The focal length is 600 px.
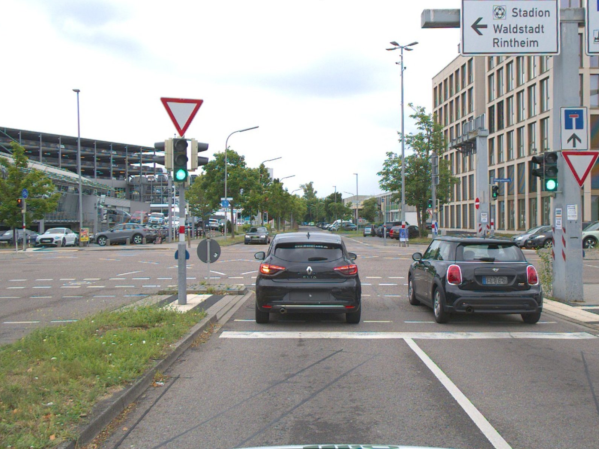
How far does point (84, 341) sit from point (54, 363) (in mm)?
697

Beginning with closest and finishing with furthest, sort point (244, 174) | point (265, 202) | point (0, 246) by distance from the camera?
point (0, 246) → point (244, 174) → point (265, 202)

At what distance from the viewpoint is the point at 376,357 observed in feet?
23.4

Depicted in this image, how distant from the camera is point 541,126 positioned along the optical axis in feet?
186

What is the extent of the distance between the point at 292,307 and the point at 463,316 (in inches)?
128

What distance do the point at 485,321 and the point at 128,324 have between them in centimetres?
570

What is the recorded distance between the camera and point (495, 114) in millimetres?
67840

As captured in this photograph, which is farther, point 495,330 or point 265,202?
point 265,202

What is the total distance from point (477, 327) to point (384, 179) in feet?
159

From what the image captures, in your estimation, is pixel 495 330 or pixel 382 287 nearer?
pixel 495 330

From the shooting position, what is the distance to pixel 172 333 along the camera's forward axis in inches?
306

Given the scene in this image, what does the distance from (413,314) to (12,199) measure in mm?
37214

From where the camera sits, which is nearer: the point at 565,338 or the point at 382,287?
the point at 565,338

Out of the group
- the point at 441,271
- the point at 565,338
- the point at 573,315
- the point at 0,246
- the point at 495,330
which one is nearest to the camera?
the point at 565,338

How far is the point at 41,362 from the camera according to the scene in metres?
6.37

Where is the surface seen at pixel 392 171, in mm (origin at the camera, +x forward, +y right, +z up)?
(56061, 8665, 4675)

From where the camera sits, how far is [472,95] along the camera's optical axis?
246 ft

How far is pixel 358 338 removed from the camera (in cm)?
838

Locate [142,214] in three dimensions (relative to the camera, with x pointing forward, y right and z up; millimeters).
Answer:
(79456, -20437, 1172)

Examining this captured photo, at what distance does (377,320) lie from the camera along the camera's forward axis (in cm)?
1014

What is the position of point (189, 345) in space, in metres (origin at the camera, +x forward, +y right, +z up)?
(7.60, -1.37, -1.43)

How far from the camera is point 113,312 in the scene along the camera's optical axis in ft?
32.3

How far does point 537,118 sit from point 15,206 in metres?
45.4
